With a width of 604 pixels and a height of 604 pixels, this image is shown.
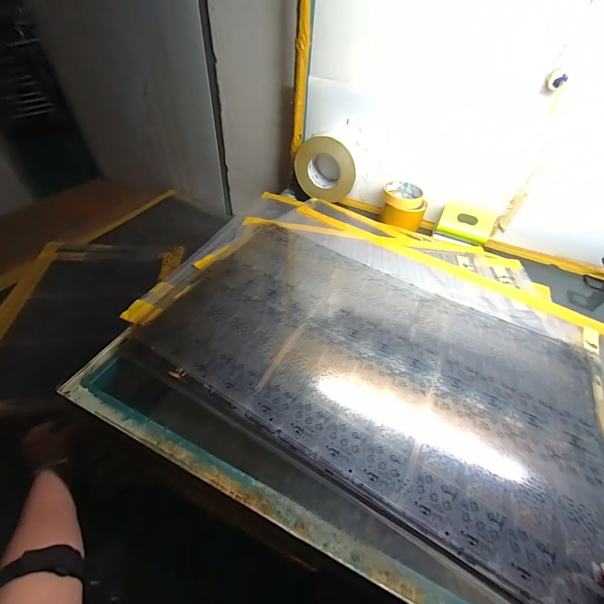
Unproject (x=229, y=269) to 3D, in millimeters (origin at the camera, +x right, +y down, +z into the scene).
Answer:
(-125, -55, 492)

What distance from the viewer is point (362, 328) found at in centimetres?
42.1

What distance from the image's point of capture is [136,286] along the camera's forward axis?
72.6cm

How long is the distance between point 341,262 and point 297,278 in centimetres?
9.6

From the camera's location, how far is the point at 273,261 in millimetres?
517

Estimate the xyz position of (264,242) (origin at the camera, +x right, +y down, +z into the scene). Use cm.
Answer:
(-7.2, -11.3, 54.7)

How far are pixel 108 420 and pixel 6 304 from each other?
622 millimetres

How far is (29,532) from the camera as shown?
299 mm

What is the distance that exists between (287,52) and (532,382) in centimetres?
76.2

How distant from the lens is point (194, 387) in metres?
0.352

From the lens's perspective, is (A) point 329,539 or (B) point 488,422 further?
(B) point 488,422

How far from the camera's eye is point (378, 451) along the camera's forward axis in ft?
1.021

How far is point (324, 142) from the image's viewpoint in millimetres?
610

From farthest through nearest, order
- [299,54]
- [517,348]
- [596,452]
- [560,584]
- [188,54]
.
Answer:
[188,54] → [299,54] → [517,348] → [596,452] → [560,584]

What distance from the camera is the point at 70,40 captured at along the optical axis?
1.095 metres

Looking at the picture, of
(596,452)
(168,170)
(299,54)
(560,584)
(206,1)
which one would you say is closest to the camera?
(560,584)

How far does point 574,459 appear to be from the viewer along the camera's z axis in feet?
1.037

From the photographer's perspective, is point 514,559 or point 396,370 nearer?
point 514,559

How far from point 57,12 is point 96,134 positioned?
1.254 feet

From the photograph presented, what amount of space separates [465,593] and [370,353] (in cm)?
23.8

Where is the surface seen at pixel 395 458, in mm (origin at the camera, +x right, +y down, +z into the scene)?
(100, 168, 307)

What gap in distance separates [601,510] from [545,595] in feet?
0.350

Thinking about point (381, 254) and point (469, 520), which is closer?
point (469, 520)
